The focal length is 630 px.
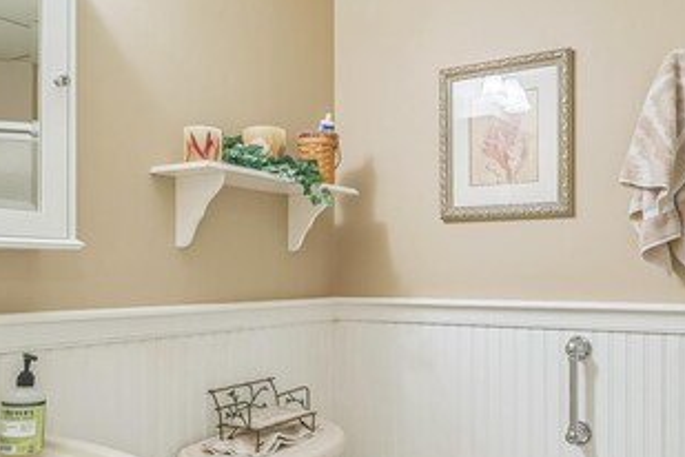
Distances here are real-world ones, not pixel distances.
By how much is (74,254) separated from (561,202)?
4.14 feet

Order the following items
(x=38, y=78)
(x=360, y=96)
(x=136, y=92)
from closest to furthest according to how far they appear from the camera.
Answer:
(x=38, y=78) < (x=136, y=92) < (x=360, y=96)

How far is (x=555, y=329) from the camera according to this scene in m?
1.73

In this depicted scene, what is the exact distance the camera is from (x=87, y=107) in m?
1.52

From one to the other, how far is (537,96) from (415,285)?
2.26ft

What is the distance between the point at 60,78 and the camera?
4.57 ft

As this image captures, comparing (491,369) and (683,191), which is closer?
(683,191)

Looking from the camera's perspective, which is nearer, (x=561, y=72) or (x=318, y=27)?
(x=561, y=72)

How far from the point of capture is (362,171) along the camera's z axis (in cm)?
219

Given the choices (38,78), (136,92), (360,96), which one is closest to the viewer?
(38,78)

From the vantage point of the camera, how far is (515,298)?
72.4 inches

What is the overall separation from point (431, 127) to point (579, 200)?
54cm

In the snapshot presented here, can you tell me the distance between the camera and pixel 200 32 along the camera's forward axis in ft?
5.94

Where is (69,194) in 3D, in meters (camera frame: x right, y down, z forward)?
(-0.55, -0.06, 1.38)

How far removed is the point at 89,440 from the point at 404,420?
959 mm

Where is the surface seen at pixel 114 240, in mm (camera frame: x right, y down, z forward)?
(-521, 36, 1553)

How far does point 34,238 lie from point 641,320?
1434 mm

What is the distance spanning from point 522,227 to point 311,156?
2.17 feet

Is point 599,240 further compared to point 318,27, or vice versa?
point 318,27

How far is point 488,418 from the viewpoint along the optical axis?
72.2 inches

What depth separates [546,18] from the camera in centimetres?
186

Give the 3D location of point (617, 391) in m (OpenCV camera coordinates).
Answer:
(0.75, 0.44, 1.61)

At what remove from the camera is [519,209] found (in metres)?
1.85
